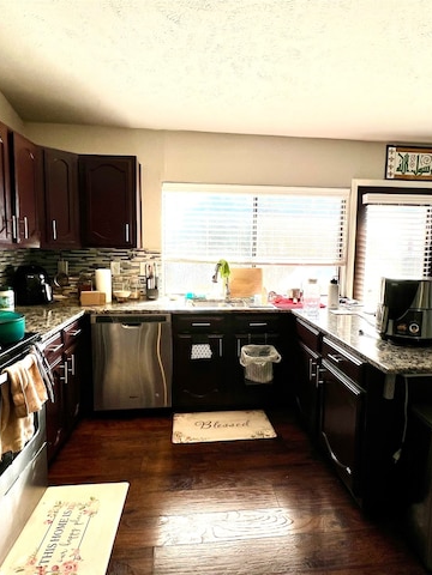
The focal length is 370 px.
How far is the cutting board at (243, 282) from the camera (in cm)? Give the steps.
Endpoints: (228, 283), (262, 283)
Actual size ≈ 32.7 cm
Size in the image = 262 − 228 = 34 px
Depth = focal length × actual size ÷ size in the image = 370 × 32.7 ÷ 34 = 355.9 cm
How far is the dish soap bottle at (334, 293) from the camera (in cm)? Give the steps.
Endpoints: (333, 278), (333, 309)
Actual size ≈ 25.9 cm
Size in the image = 309 − 278 = 31 px
Depth = focal length × actual size ÷ size in the image = 370 × 25.9 ÷ 31 = 309.1 cm
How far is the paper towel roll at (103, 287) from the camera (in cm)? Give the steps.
Endpoints: (105, 268), (106, 303)
Actual size ≈ 29.9 cm
Size in the image = √((106 − 105)² + (303 − 268)²) = 35 px
Depth = focal length × actual size ÷ size in the image = 370 × 29.9 ÷ 35 = 316.1 cm
